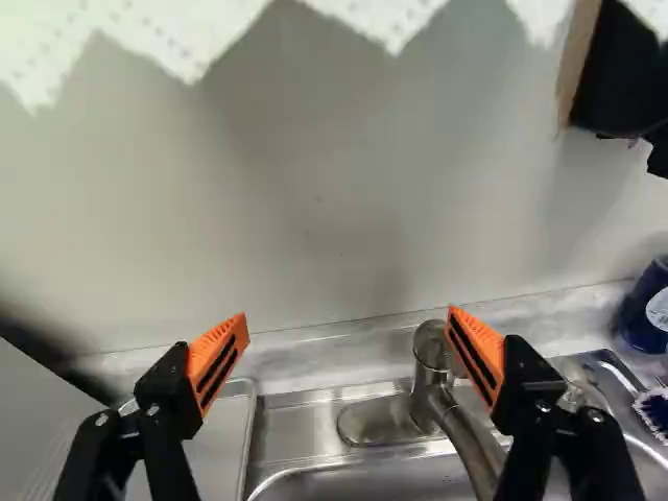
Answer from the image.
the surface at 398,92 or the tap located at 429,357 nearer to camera the surface at 398,92
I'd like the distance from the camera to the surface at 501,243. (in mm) 316 millimeters
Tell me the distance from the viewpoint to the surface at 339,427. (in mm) 357 millimeters
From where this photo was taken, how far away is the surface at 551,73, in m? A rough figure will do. 0.21 meters
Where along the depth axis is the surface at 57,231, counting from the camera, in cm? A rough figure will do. 27 centimeters
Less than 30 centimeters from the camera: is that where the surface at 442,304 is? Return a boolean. false
